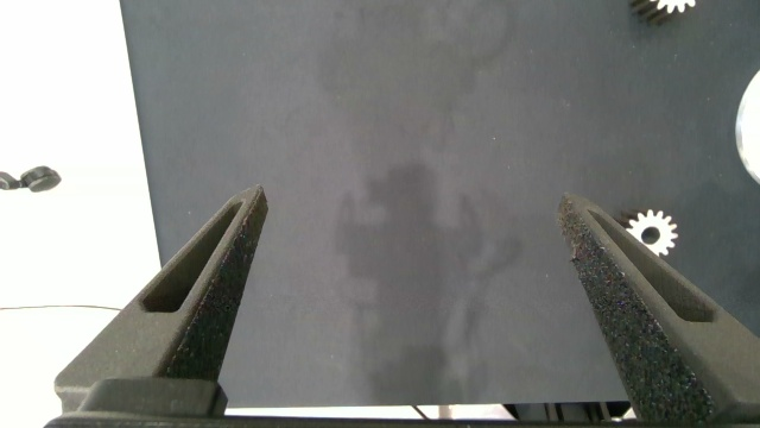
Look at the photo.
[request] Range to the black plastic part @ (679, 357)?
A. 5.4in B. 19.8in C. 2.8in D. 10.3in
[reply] C
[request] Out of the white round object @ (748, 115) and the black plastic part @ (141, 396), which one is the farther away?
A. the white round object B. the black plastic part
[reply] A
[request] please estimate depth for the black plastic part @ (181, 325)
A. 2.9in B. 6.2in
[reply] A
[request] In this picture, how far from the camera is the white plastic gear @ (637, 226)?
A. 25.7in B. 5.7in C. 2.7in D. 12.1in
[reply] D
